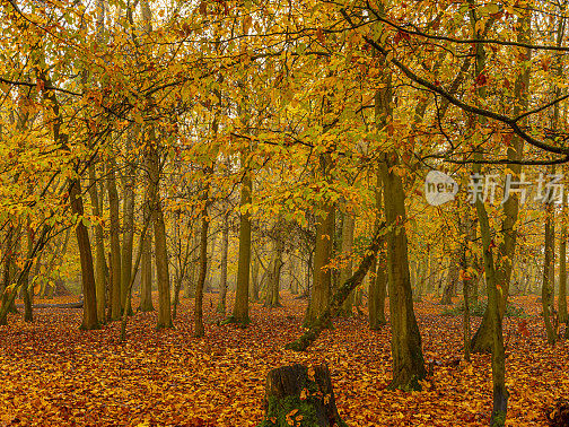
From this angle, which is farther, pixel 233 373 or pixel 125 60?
pixel 233 373

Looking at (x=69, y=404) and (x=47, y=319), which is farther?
(x=47, y=319)

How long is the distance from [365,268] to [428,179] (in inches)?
108

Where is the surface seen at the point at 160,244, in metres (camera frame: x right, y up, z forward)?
(-3.51, -0.88, 14.04)

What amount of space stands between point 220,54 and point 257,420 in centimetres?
447

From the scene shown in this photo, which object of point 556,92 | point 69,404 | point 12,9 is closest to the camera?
point 12,9

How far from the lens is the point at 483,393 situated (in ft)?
27.0

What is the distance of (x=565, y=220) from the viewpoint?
40.5 ft

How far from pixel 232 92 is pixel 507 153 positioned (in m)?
4.80

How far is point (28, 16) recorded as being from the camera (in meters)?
4.06

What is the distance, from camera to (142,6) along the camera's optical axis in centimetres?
1403

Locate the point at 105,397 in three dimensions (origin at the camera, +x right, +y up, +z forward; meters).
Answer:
(-2.64, -2.69, 7.30)

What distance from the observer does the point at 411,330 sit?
7.96m

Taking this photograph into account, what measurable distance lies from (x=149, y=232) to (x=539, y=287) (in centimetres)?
3218

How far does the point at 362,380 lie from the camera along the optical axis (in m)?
8.81

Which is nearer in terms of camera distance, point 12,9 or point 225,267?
point 12,9

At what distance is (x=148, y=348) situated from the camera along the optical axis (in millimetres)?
11109

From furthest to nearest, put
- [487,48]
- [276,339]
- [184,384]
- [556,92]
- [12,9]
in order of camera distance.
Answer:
[276,339], [556,92], [184,384], [487,48], [12,9]

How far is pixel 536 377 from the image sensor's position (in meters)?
9.44

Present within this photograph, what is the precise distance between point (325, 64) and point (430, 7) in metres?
1.81

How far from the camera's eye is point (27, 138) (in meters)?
6.45

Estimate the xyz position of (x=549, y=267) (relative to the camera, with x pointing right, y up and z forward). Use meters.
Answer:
(6.00, -1.20, 12.52)

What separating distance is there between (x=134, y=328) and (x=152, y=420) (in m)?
8.13
